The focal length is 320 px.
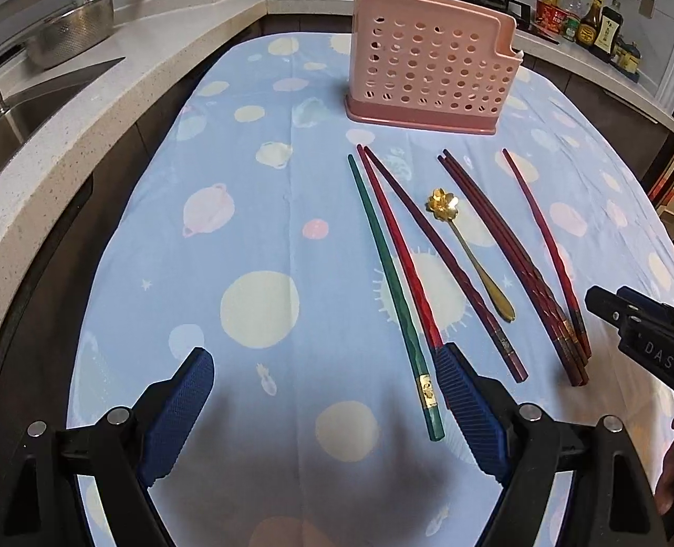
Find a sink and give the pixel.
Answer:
[22, 107]

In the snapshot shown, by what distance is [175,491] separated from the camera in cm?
13.3

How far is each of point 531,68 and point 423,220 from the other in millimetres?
725

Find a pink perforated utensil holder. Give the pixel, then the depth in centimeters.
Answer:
(432, 70), 26.3 centimeters

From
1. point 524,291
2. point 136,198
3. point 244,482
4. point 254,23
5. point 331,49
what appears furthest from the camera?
point 254,23

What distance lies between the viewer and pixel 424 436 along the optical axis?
161mm

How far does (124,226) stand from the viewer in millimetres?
226

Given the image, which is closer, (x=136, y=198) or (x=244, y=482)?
(x=244, y=482)

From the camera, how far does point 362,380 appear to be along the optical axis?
7.01 inches

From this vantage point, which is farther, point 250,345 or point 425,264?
point 425,264

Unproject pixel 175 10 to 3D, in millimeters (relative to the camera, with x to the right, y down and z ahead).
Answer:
(-398, -655, 527)

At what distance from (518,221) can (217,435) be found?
0.284 metres

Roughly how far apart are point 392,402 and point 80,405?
199mm

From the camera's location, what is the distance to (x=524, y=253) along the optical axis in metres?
0.231

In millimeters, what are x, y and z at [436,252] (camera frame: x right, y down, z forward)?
(74, -15, 231)

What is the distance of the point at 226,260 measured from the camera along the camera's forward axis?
0.215 metres

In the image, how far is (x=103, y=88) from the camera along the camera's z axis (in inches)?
10.29

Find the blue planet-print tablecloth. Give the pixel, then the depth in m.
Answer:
(258, 243), 0.224 m

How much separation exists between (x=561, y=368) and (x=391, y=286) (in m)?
0.142

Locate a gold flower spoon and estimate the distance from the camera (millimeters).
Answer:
(470, 253), 232 millimeters

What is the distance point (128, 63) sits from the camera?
30.6 centimetres

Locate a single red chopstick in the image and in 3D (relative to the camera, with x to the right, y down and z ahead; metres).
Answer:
[548, 237], at (0.192, -0.030, 0.247)

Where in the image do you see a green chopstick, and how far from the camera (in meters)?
[393, 283], 0.214 meters
